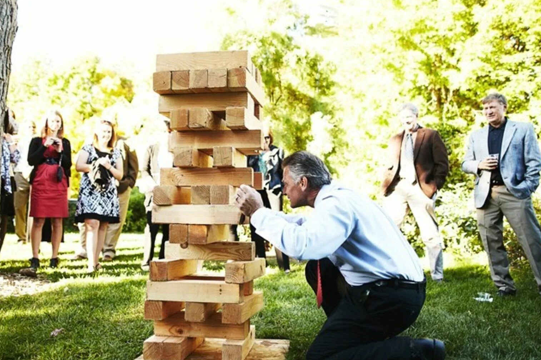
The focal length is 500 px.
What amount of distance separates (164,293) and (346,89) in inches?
585

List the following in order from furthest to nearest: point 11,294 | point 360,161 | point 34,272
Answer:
point 360,161, point 34,272, point 11,294

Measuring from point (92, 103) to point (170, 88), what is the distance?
81.4 feet

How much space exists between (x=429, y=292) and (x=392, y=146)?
1.97 meters

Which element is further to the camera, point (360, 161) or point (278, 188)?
point (360, 161)

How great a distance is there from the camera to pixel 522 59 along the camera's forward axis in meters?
9.63

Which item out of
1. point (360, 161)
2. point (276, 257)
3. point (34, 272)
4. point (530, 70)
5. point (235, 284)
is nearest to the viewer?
point (235, 284)

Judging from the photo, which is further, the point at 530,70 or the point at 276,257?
the point at 530,70

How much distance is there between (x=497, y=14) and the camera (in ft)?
31.6

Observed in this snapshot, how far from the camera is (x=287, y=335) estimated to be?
3.96 m

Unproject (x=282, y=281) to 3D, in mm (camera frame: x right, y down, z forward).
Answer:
(141, 1246, 6116)

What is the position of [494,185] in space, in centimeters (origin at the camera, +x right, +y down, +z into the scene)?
(244, 6, 552)

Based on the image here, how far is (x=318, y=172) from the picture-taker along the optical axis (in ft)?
10.4

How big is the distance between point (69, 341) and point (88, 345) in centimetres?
19

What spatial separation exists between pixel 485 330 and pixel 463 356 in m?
0.68

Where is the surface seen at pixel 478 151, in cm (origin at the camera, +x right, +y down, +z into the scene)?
(234, -32, 569)

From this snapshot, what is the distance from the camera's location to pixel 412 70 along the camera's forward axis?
437 inches

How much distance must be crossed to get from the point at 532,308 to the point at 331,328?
266cm

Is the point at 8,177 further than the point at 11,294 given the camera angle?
Yes

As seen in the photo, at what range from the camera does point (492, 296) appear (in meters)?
5.36

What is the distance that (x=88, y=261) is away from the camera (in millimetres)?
7545

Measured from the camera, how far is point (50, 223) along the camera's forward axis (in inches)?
292

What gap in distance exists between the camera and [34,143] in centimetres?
664
